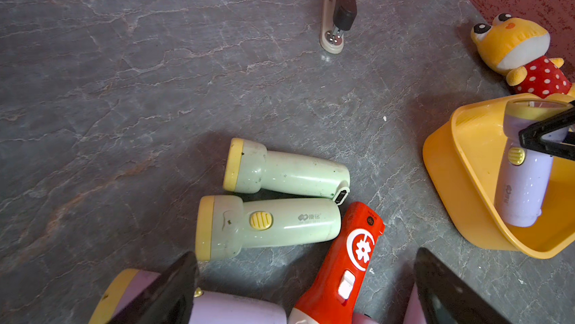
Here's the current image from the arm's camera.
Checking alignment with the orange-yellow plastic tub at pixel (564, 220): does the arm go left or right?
right
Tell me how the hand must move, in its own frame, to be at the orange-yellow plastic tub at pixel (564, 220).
right 30.6 cm, down 12.1 cm, forward 13.3 cm
